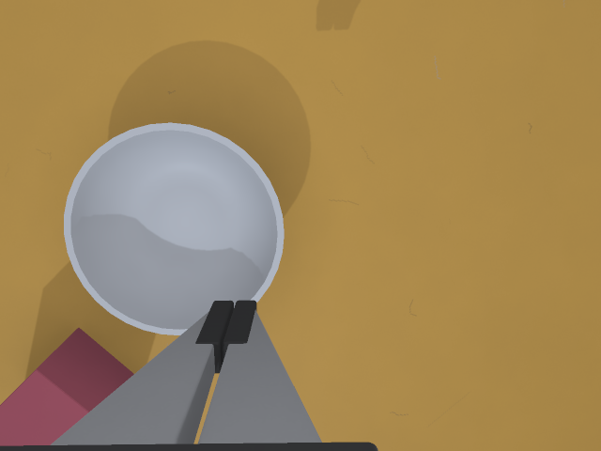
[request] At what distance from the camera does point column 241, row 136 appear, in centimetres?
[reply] It's about 22.4 cm away.
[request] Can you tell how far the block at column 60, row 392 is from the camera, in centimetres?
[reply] I'd say 19.9 cm.
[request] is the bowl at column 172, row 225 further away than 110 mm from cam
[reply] Yep
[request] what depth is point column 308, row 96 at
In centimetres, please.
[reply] That's 22.1 cm.
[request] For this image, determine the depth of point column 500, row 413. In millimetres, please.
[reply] Roughly 262 mm.
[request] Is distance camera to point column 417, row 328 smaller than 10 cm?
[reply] Nope
